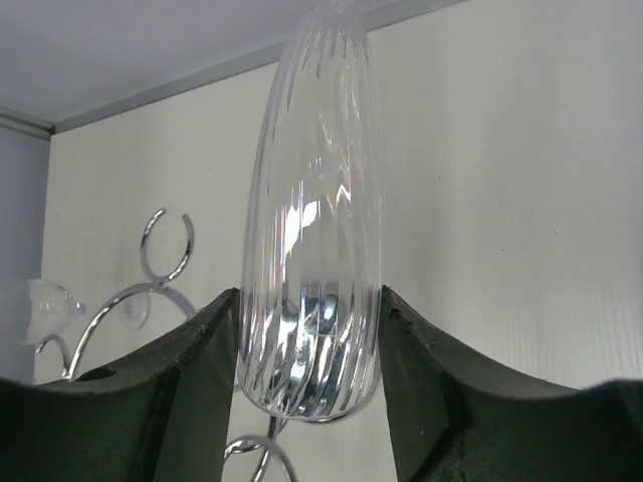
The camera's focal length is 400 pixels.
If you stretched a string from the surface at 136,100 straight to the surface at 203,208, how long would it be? 253 mm
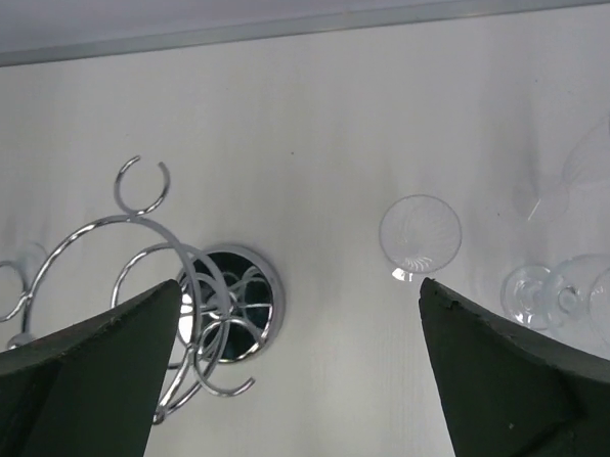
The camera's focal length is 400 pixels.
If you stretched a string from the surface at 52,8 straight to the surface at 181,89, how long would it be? 200 mm
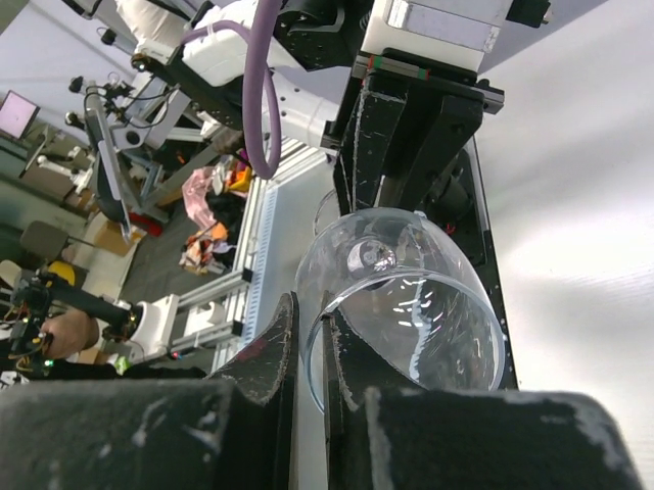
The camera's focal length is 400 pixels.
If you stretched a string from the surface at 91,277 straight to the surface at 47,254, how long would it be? 548 mm
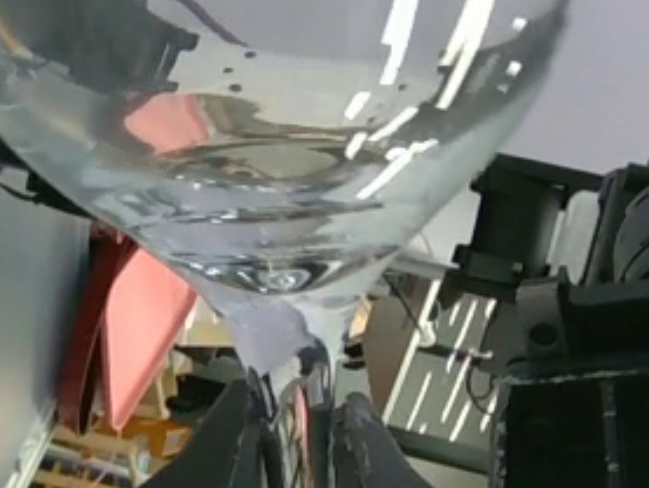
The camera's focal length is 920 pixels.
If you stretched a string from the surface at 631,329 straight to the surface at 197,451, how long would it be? 125 mm
